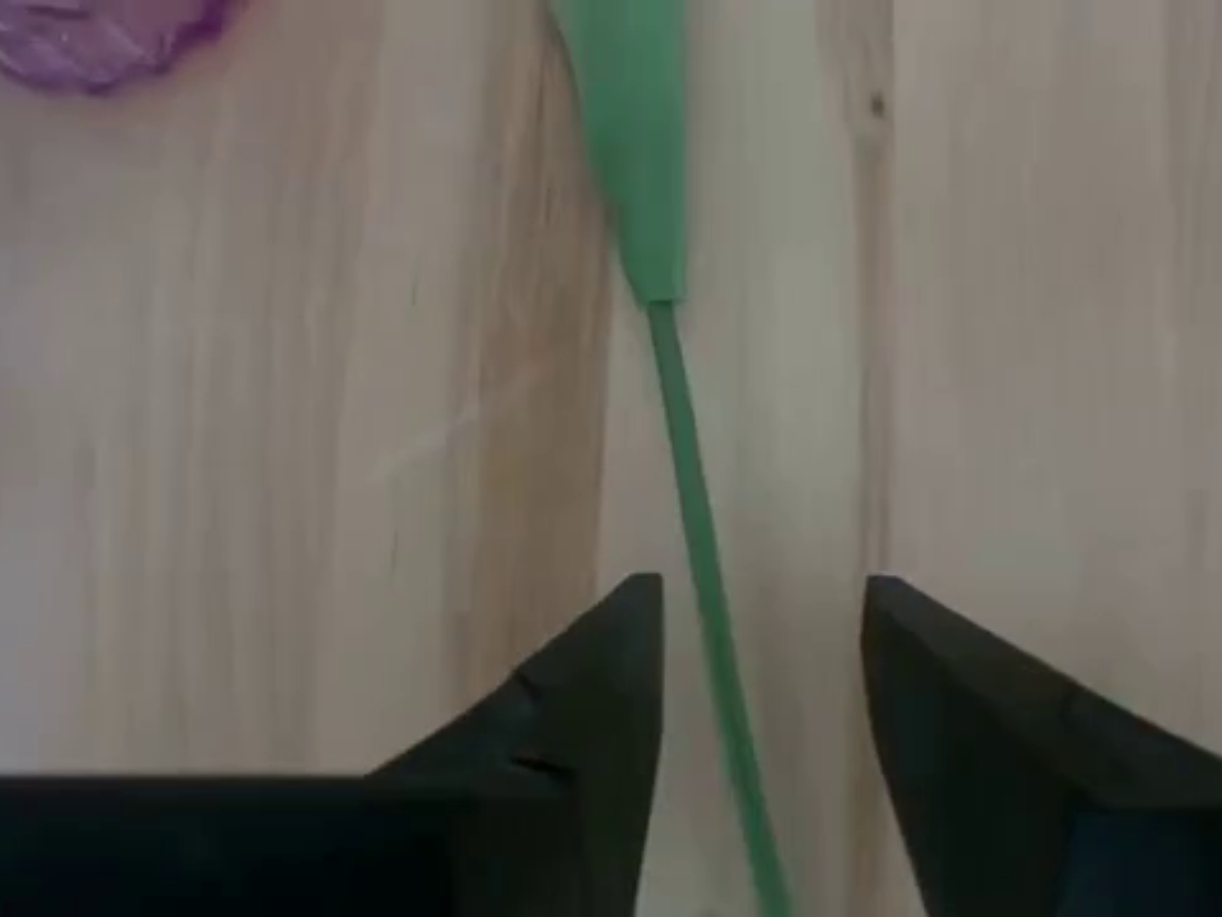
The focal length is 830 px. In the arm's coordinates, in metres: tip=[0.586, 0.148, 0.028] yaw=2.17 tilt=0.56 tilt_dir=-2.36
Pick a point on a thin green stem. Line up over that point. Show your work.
Thin green stem: pixel (686, 459)
Where the gripper would land: (774, 605)
Error right in the picture ≈ -0.014 m
Error up in the picture ≈ 0.024 m
Picture right, in the arm's axes = (cos(yaw), sin(yaw)) = (cos(2.17), sin(2.17)) = (-0.564, 0.826)
Picture up, in the arm's axes = (-sin(yaw), cos(yaw)) = (-0.826, -0.564)
Move = error right × picture right + error up × picture up = -0.014 × (-0.564, 0.826) + 0.024 × (-0.826, -0.564) = (-0.012, -0.025) m
New position = tip + move = (0.586, 0.148) + (-0.012, -0.025) = (0.574, 0.123) m
Distance to move = √((-0.012)² + (-0.025)²) = 0.028 m
Lined up already (within 0.02 m)? 0.028 ≥ 0.02, so no
